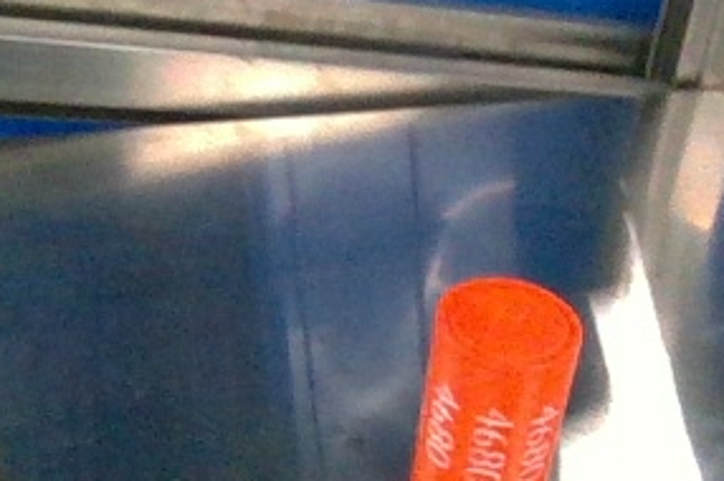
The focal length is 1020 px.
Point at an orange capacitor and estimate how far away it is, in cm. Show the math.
Location: (507, 340)
Edges: (422, 401), (560, 422)
Apparent size = √((560 - 422)² + (422 - 401)²) = 140 px
True size ≈ 4.6 cm
Distance from the camera = focal length × true size / apparent size = 1020 × 4.6 / 140 = 33.5 cm
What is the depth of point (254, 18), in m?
0.66
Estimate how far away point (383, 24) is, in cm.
68.3
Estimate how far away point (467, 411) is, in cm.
33.1
